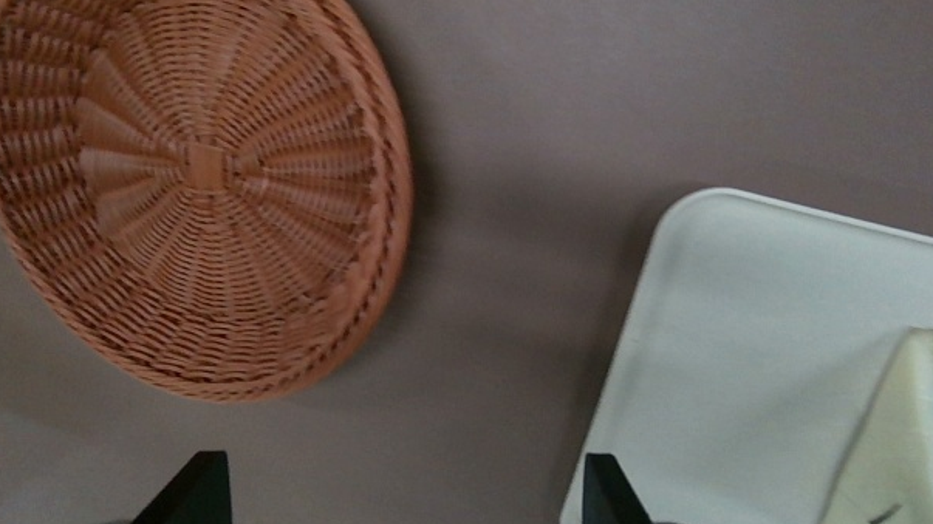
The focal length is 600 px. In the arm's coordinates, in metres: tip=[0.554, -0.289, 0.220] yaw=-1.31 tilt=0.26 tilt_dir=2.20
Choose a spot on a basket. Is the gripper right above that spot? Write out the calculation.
Basket: pixel (189, 150)
Where the gripper would land: (521, 263)
Offset right in the image ≈ -0.217 m
Offset up in the image ≈ 0.068 m
Image right, in the arm's axes = (cos(yaw), sin(yaw)) = (cos(-1.31), sin(-1.31)) = (0.258, -0.966)
Image up, in the arm's axes = (-sin(yaw), cos(yaw)) = (0.966, 0.258)
Move = offset right × image right + offset up × image up = -0.217 × (0.258, -0.966) + 0.068 × (0.966, 0.258) = (0.010, 0.227) m
Target = tip + move = (0.554, -0.289) + (0.010, 0.227) = (0.564, -0.062) m
Length of the move = √(0.010² + 0.227²) = 0.227 m
Lined up (within 0.02 m)? 0.227 ≥ 0.02, so no
